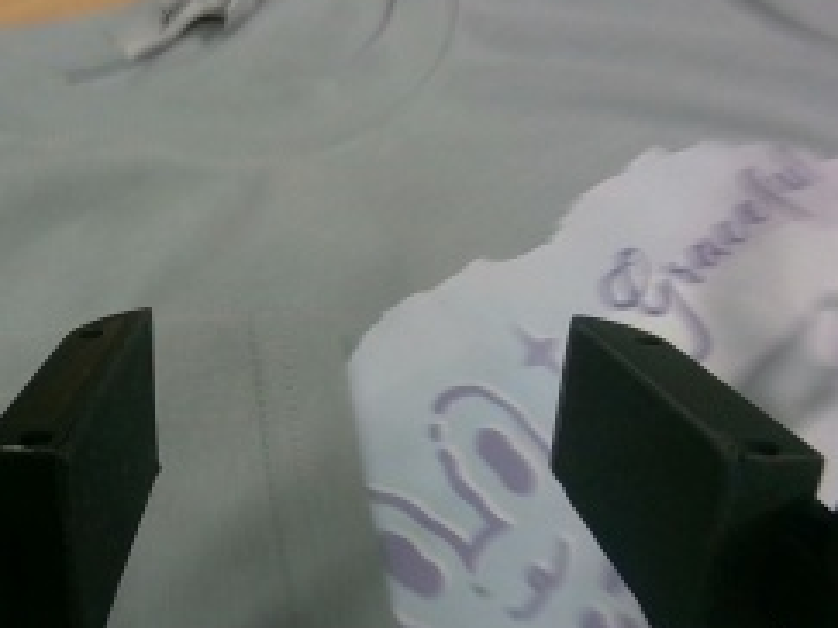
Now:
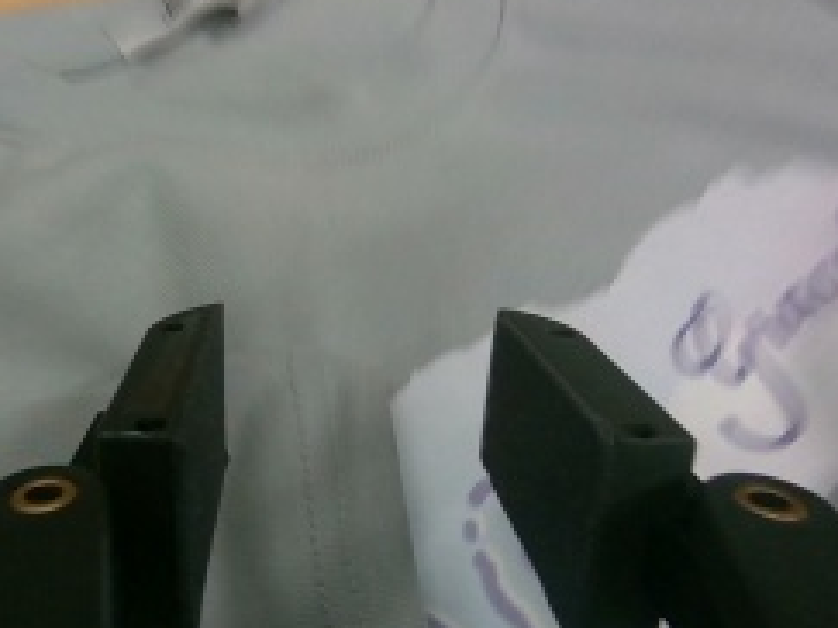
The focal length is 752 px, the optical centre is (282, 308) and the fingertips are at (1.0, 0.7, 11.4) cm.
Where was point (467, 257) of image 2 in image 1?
[422, 223]
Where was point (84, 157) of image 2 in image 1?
[90, 145]
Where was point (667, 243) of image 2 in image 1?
[595, 208]
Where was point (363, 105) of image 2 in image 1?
[330, 100]
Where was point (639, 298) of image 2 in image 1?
[572, 252]
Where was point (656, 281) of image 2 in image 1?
[586, 238]
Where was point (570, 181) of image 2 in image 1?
[513, 159]
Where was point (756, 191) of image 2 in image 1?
[672, 165]
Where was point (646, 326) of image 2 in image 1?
[578, 273]
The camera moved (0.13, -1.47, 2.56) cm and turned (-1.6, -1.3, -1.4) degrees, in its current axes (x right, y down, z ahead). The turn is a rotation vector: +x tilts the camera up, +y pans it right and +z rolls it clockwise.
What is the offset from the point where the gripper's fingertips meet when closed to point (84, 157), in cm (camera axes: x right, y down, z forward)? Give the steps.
Match in image 1: (90, 145)
Lens distortion: small
With the camera's turn undone = (90, 145) rotated by (1.6, 1.3, 1.4) degrees = (111, 119)
Parallax in y = 119 - 157 = -38 px
Pixels from centre = 119 - 308 = -189 px
Depth = (focal length · move down - pixels from centre · move ahead) / parallax = (752 · (-1.47) - (-189) · 2.56) / (-38) = (-1105.44 - (-483.84)) / (-38) = -621.6 / (-38) = 16.4 cm
Right of the camera = (x - centre x) · depth / focal length = (84 - 282) · 16.4 / 752 = -4.3 cm
Down from the camera = (y - centre y) · depth / focal length = (157 - 308) · 16.4 / 752 = -3.3 cm
From the fingertips = (right, down, depth) - fingertips = (-4.3, -3.3, 16.4) - (1.0, 0.7, 11.4) = (-5.3, -4.0, 5.0) cm
Between the fingers? no
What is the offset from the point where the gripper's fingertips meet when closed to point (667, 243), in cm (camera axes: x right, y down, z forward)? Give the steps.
Match in image 1: (595, 208)
Lens distortion: small
With the camera's turn undone = (595, 208) rotated by (1.6, 1.3, 1.4) degrees = (619, 193)
Parallax in y = 193 - 243 = -50 px
Pixels from centre = 193 - 308 = -115 px
Depth = (focal length · move down - pixels from centre · move ahead) / parallax = (752 · (-1.47) - (-115) · 2.56) / (-50) = (-1105.44 - (-294.4)) / (-50) = -811.04 / (-50) = 16.2 cm
Right of the camera = (x - centre x) · depth / focal length = (667 - 282) · 16.2 / 752 = 8.3 cm
Down from the camera = (y - centre y) · depth / focal length = (243 - 308) · 16.2 / 752 = -1.4 cm
From the fingertips = (right, down, depth) - fingertips = (8.3, -1.4, 16.2) - (1.0, 0.7, 11.4) = (7.3, -2.1, 4.8) cm
Between the fingers? no
